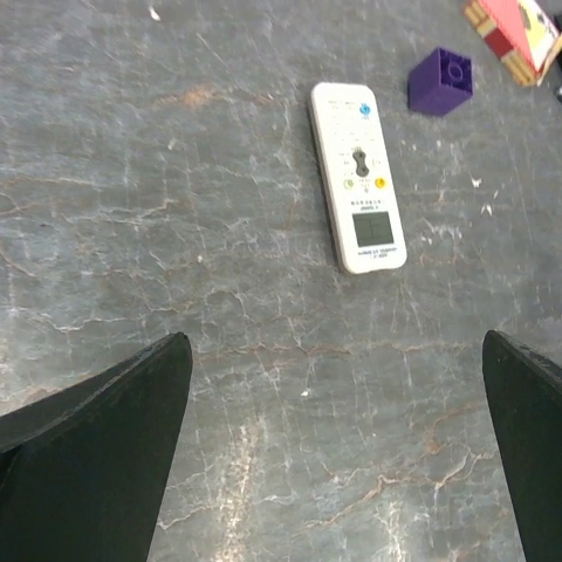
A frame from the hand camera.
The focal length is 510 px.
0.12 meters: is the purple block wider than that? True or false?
False
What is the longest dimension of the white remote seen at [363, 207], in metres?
0.129 meters
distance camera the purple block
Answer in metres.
0.372 meters
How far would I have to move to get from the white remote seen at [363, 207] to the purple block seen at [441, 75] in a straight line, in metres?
0.124 meters
